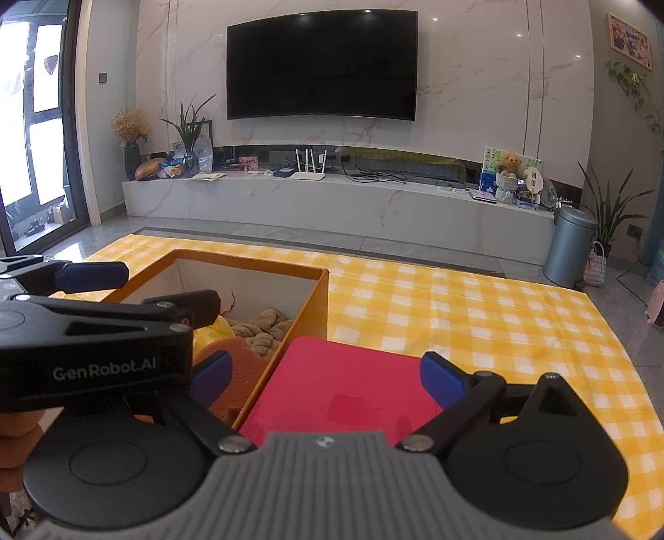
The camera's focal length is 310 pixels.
estimated depth of point (x=408, y=46) - 4.4 ft.
point (x=114, y=146) distance from lens - 6.9 ft.
point (x=308, y=317) depth estimate - 0.9 ft.
estimated depth of point (x=124, y=128) - 6.3 ft.
camera range to point (x=481, y=59) - 4.3 ft.
